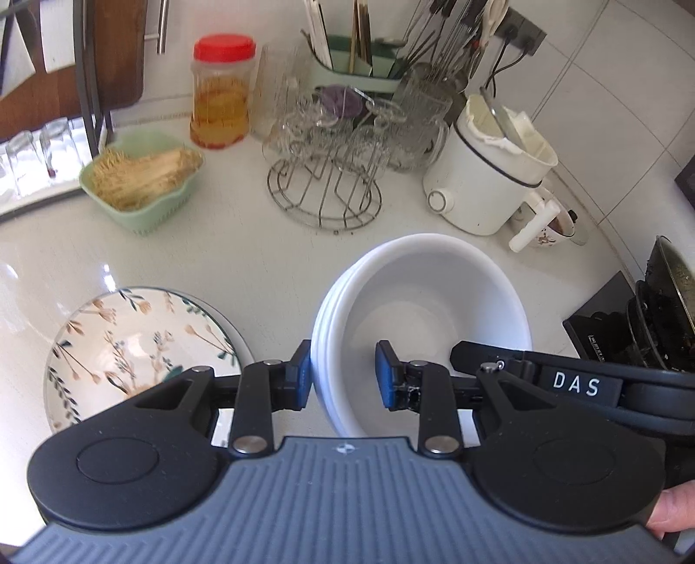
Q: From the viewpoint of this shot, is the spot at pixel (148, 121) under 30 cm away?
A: no
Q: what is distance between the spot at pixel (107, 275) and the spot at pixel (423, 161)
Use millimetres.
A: The spot at pixel (107, 275) and the spot at pixel (423, 161) are 495 mm apart.
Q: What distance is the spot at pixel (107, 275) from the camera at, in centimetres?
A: The estimated depth of the spot at pixel (107, 275) from the camera is 29.1 cm.
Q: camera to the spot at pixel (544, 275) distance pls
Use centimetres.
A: The camera is separated from the spot at pixel (544, 275) by 52.5 cm.
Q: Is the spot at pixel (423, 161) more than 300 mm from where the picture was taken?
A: yes
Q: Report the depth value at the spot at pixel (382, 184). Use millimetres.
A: The camera is separated from the spot at pixel (382, 184) by 516 mm.
